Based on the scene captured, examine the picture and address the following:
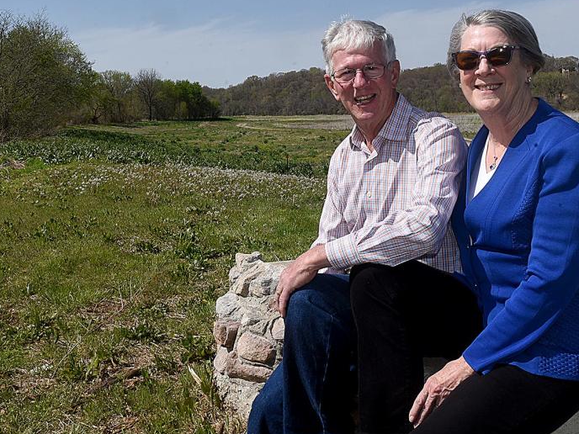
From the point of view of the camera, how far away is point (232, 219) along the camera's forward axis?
10.2 meters

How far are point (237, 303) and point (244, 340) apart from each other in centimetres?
41

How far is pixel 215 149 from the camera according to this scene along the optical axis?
1406 inches

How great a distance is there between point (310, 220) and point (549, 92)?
146 inches

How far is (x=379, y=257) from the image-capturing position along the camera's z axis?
2.72 metres

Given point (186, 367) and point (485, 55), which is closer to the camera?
point (485, 55)

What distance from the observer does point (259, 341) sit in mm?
4048

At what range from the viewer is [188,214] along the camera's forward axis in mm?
10562

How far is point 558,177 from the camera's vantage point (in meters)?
2.29

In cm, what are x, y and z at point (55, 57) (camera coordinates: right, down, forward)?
(-1559, -1064, 4448)

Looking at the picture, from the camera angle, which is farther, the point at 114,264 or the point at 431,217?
the point at 114,264

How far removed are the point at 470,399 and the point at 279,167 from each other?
21.2 meters

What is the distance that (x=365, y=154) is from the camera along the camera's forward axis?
3262mm

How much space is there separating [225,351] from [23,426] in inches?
54.1

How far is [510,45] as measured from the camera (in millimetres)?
2557

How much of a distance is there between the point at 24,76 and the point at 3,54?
1.66 metres

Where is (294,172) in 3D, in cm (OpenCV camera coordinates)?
(17, -148, 2240)

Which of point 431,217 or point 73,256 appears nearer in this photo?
point 431,217

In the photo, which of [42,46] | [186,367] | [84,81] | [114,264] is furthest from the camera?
[84,81]

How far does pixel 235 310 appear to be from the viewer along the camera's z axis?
14.5 ft

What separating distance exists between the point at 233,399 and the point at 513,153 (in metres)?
2.53

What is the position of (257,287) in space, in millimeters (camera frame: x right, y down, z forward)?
(-211, 453, 4367)

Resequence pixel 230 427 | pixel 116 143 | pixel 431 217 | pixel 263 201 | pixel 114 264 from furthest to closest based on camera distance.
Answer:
pixel 116 143, pixel 263 201, pixel 114 264, pixel 230 427, pixel 431 217
